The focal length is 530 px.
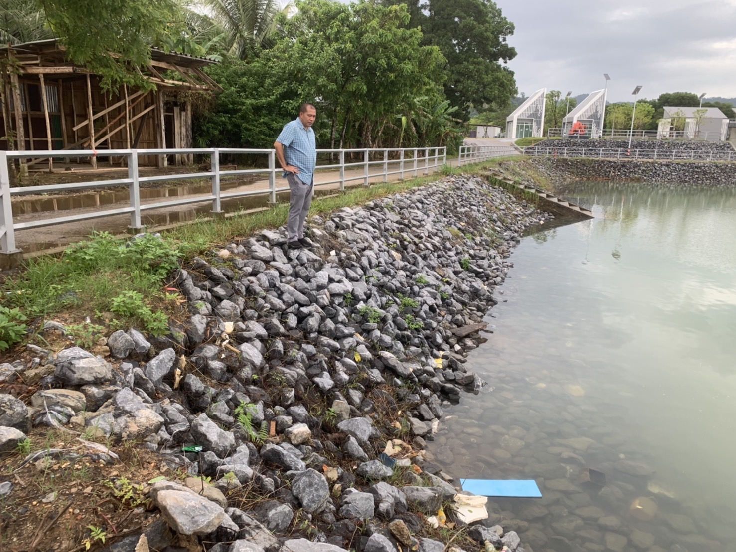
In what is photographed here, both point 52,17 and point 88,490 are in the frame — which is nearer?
point 88,490

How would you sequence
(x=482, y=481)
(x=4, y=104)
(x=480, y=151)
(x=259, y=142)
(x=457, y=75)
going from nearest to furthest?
(x=482, y=481) → (x=4, y=104) → (x=259, y=142) → (x=480, y=151) → (x=457, y=75)

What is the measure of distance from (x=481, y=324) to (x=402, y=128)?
1946 centimetres

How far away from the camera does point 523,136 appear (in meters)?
68.4

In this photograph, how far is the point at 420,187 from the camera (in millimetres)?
15757

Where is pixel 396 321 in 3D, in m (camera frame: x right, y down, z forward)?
(0.39, 0.63, 7.41)

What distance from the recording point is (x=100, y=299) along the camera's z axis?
4.42m

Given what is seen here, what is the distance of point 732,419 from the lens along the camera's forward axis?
21.6ft

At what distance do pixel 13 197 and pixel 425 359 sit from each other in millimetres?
8392

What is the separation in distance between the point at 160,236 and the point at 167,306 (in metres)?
1.34

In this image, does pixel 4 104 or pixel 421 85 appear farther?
pixel 421 85

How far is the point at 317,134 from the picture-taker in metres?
21.9

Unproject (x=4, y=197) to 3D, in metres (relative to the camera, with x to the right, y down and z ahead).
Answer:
(-3.33, -0.72, 4.89)

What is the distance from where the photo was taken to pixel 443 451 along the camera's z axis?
5.51 m

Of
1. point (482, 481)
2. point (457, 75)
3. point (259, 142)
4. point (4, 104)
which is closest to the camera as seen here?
point (482, 481)

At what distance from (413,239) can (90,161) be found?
11.6 meters

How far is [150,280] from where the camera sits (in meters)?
4.99

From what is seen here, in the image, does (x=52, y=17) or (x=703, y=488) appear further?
(x=52, y=17)

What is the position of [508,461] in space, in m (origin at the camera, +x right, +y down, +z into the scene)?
(1.43, 1.88, 5.44)

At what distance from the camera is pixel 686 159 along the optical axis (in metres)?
50.3

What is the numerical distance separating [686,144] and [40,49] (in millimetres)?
58403

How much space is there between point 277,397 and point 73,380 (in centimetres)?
167

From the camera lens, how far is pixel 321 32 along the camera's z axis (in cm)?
1933
